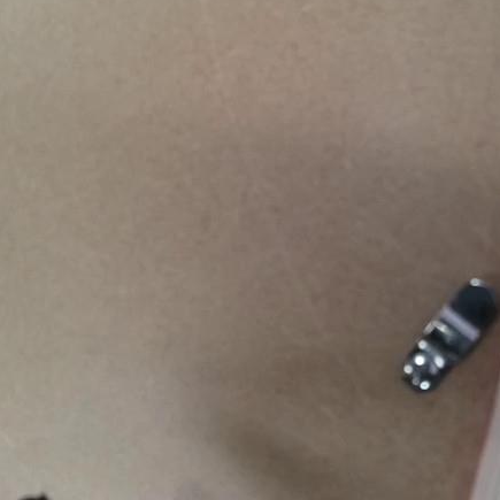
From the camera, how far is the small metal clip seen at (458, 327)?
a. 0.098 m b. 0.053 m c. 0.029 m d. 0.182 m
a. 0.098 m
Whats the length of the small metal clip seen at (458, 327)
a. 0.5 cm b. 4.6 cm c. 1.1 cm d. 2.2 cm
d. 2.2 cm
